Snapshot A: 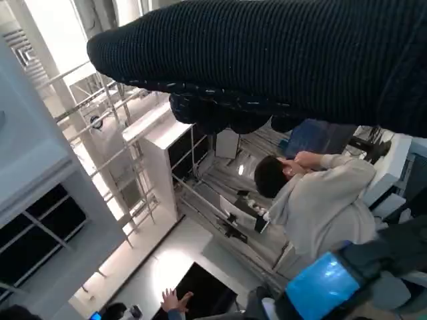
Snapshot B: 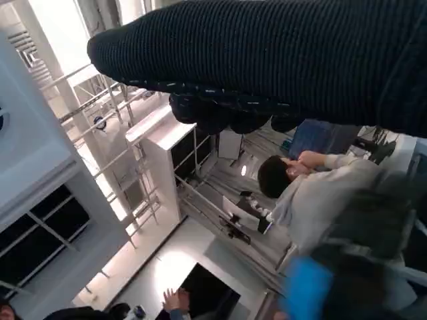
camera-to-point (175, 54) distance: 7.3 cm.
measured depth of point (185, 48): 7.1 cm.
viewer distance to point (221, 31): 6.6 cm.
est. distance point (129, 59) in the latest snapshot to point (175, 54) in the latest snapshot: 1.6 cm.
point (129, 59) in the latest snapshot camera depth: 7.9 cm.
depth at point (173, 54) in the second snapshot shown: 7.3 cm.
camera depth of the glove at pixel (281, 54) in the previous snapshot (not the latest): 6.3 cm.
